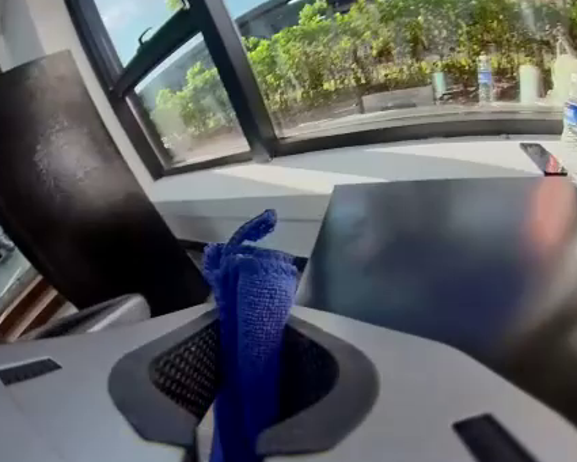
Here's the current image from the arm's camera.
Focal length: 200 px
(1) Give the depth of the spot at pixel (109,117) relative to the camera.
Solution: 84.8 centimeters
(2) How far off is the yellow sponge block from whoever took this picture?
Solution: not in view
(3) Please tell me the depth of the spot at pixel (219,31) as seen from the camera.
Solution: 47.7 centimeters
